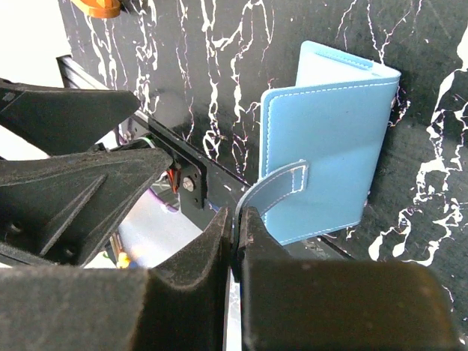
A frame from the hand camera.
1. how long is the card holder at column 325, row 115
Answer in centimetres.
Roughly 13.0 centimetres.
2. Estimate the distance from the camera to the card holder at column 325, row 115. Answer in centimetres.
Roughly 17.5 centimetres.
